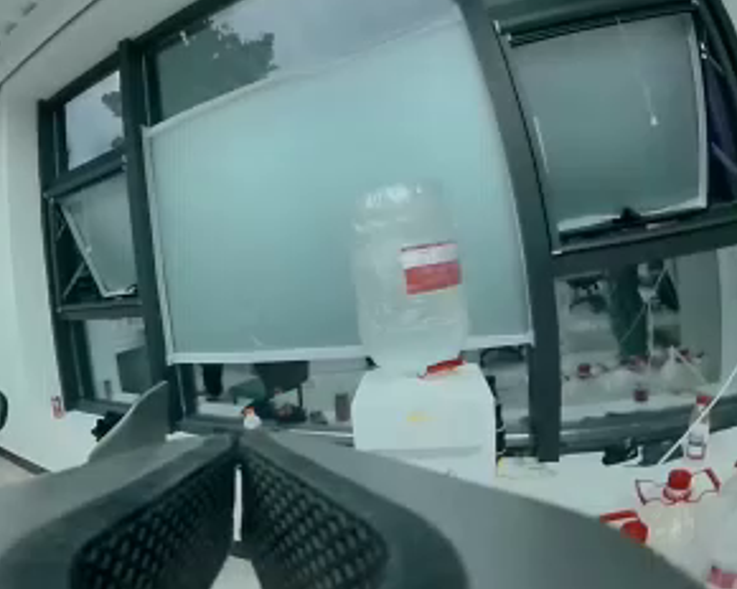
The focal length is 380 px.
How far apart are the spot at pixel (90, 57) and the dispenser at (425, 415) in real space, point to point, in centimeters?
243 cm
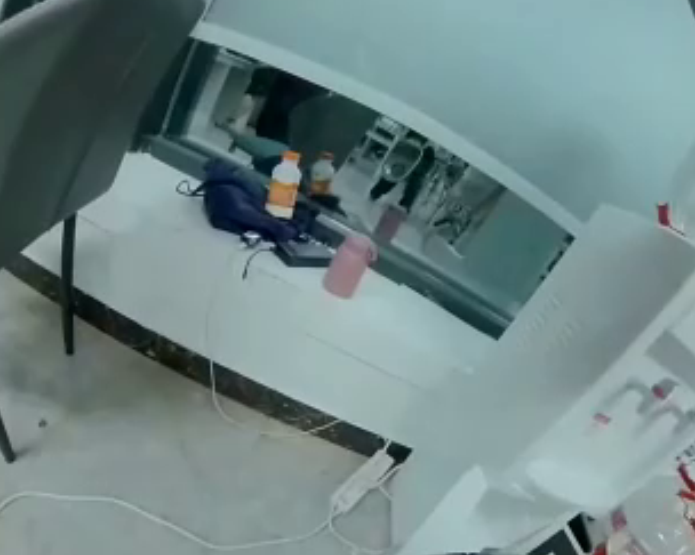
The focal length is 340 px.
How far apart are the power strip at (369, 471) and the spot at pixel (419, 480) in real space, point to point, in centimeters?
18 cm
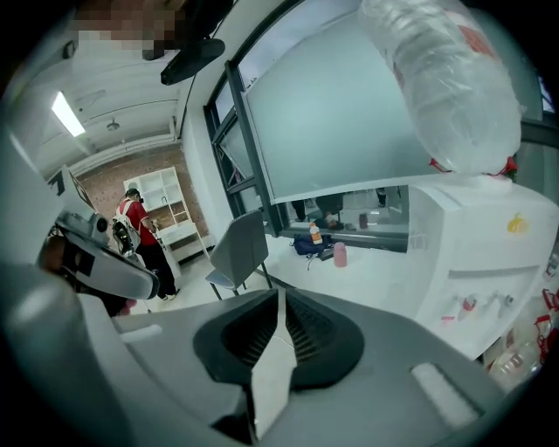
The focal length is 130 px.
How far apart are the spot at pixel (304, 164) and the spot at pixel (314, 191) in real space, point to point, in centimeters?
23 cm
